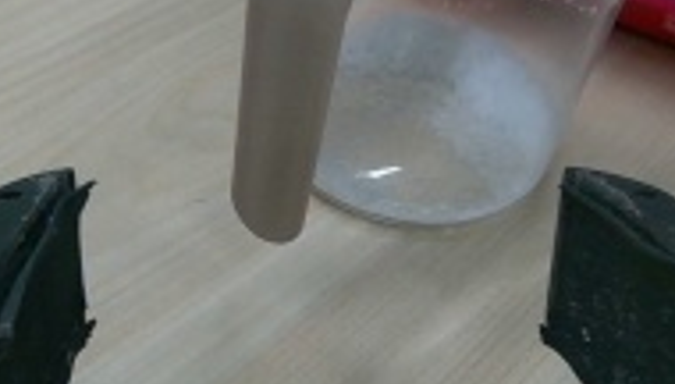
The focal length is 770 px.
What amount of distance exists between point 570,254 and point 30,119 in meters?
0.160

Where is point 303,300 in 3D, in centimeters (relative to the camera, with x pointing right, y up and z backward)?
(-0.8, -2.5, -17.7)

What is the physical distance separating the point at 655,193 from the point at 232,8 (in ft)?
0.604

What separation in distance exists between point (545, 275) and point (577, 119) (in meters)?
0.061

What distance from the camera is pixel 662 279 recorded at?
3.23 inches

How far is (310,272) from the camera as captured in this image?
18.3 centimetres

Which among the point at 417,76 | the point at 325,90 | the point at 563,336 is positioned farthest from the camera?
the point at 417,76

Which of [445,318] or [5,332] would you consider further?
[445,318]

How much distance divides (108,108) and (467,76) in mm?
105

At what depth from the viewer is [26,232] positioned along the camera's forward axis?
74mm

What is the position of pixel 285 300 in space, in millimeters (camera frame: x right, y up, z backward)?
(-12, -25, -176)

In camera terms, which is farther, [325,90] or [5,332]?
[325,90]

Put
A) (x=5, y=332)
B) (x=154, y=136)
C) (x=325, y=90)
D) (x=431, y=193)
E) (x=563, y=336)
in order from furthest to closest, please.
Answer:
1. (x=154, y=136)
2. (x=431, y=193)
3. (x=325, y=90)
4. (x=563, y=336)
5. (x=5, y=332)

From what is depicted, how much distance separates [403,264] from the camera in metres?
0.188

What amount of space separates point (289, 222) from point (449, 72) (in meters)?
0.045

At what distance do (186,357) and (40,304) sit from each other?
0.302 ft

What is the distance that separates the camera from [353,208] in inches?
7.69

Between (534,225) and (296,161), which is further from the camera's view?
(534,225)

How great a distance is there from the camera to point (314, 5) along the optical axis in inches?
4.87

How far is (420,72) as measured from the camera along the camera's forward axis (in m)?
0.162

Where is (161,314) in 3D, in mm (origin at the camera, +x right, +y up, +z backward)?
(-39, -27, -170)

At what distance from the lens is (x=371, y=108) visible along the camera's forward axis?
6.73 inches

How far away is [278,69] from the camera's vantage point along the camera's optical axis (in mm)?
133
